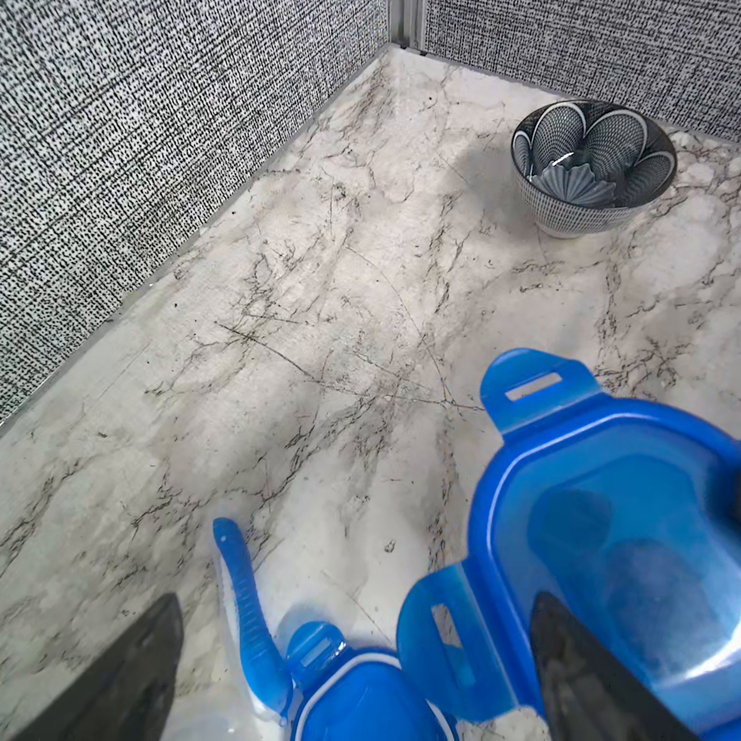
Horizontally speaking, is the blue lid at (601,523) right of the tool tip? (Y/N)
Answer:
Y
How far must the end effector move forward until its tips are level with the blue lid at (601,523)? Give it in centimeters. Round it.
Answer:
Approx. 4 centimeters
